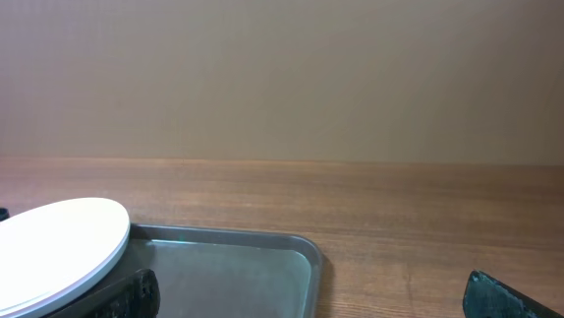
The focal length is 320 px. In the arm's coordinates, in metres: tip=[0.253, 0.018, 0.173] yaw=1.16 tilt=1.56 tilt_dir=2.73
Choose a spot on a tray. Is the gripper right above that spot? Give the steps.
Tray: at (246, 282)
Where the gripper would land: below the picture
Error right in the picture: about -0.076 m
Error up in the picture: about 0.190 m
Picture right, in the arm's axes = (cos(yaw), sin(yaw)) = (cos(1.16), sin(1.16)) = (0.399, 0.917)
Picture up, in the arm's axes = (-sin(yaw), cos(yaw)) = (-0.917, 0.399)
Move = error right * picture right + error up * picture up = -0.076 * (0.399, 0.917) + 0.190 * (-0.917, 0.399) = (-0.205, 0.006) m
Goal = tip + move = (0.253, 0.018) + (-0.205, 0.006) = (0.048, 0.024) m
Length of the move = sqrt((-0.205)^2 + 0.006^2) = 0.205 m
Lined up (within 0.02 m)? 0.205 >= 0.02, so no
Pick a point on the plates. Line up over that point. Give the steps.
Plates: at (54, 249)
Where the gripper would land: below the picture
Error right in the picture: about -0.314 m
Error up in the picture: about 0.228 m
Picture right, in the arm's axes = (cos(yaw), sin(yaw)) = (cos(1.16), sin(1.16)) = (0.399, 0.917)
Picture up, in the arm's axes = (-sin(yaw), cos(yaw)) = (-0.917, 0.399)
Move = error right * picture right + error up * picture up = -0.314 * (0.399, 0.917) + 0.228 * (-0.917, 0.399) = (-0.334, -0.197) m
Goal = tip + move = (0.253, 0.018) + (-0.334, -0.197) = (-0.081, -0.179) m
Length of the move = sqrt((-0.334)^2 + (-0.197)^2) = 0.388 m
Lined up already (within 0.02 m)? 0.388 >= 0.02, so no
